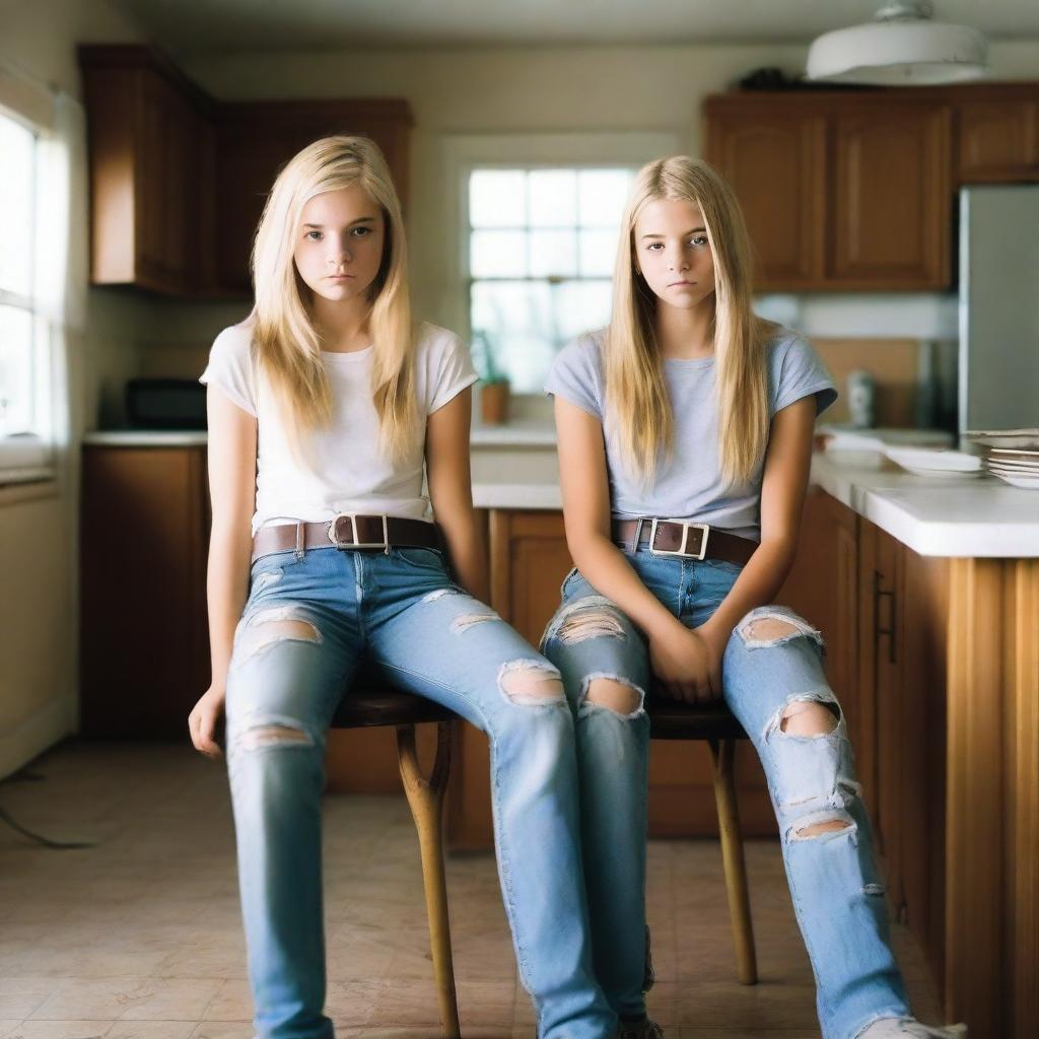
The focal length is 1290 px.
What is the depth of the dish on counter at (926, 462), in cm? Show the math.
Edges: (884, 457), (982, 465)
Actual size ~ 16.9 cm
Apparent size = sqrt((982 - 884)**2 + (465 - 457)**2) = 98 px
Depth = focal length * actual size / apparent size = 1290 * 16.9 / 98 = 222.5 cm
